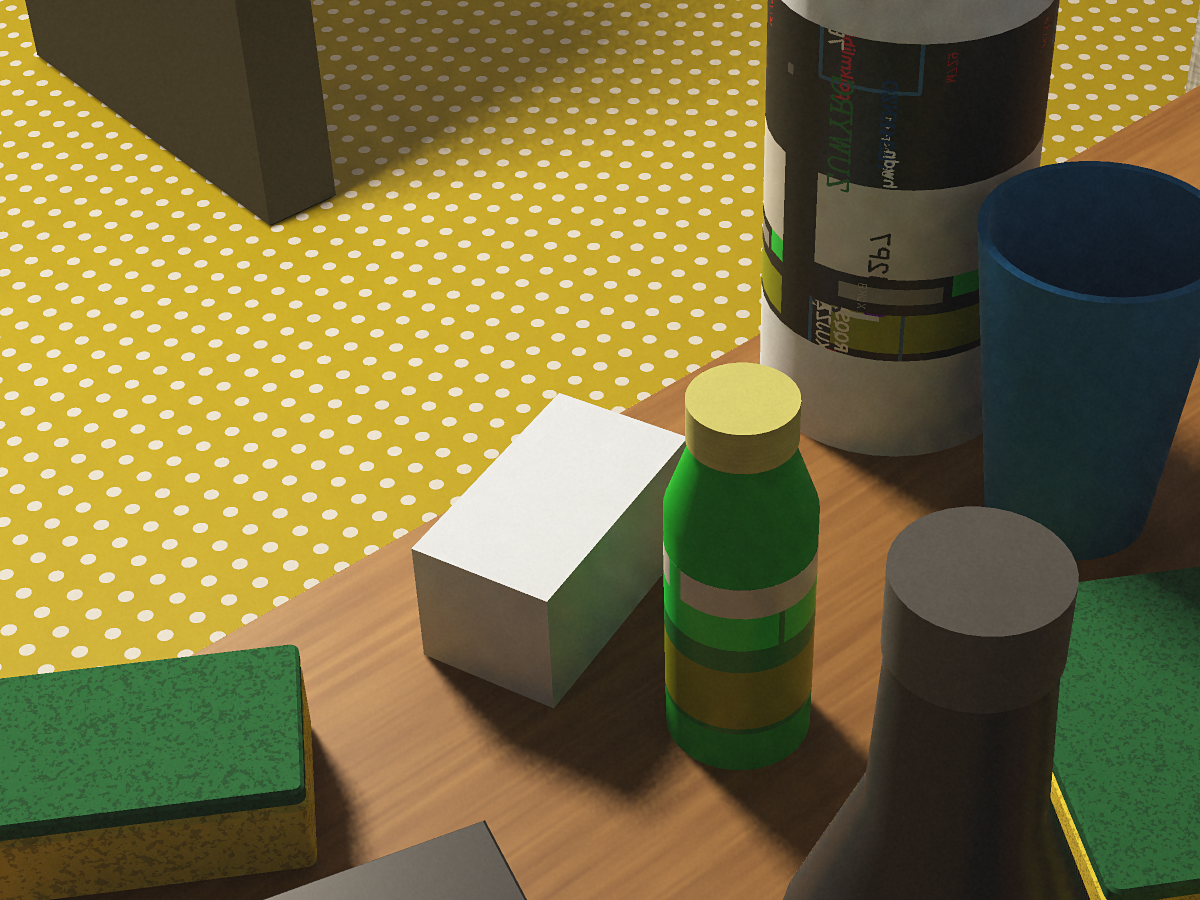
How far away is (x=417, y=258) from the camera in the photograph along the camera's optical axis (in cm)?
196.2

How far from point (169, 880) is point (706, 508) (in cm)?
17.9

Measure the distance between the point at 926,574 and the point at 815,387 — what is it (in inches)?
14.79

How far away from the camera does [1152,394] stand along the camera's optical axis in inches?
24.66

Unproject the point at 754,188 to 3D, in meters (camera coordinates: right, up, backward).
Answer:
(0.147, 0.248, -2.034)

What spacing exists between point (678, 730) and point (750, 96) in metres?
1.614

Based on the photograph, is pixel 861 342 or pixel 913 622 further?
pixel 861 342

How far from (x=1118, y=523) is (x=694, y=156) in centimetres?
144.9

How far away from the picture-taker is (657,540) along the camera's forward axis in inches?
26.12

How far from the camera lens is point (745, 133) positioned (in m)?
2.110

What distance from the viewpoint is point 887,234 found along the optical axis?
2.166 feet

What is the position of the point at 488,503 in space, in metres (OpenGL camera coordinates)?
(-0.033, -0.016, -0.638)

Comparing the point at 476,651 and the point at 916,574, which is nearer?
the point at 916,574

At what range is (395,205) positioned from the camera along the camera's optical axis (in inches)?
79.94

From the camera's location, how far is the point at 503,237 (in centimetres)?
198.4

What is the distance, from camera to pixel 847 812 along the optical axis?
1.245 feet

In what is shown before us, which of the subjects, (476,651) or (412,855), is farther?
(476,651)
